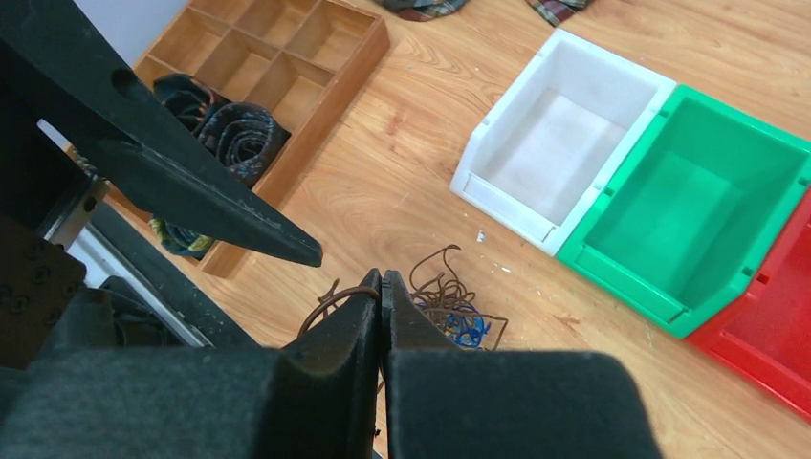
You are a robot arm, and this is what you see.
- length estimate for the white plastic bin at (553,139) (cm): 18.6
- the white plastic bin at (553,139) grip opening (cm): 12.0
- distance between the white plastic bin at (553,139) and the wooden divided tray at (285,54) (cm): 32.2
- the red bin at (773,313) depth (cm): 35.9
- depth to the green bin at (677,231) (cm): 39.3
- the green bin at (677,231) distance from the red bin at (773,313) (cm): 10.0
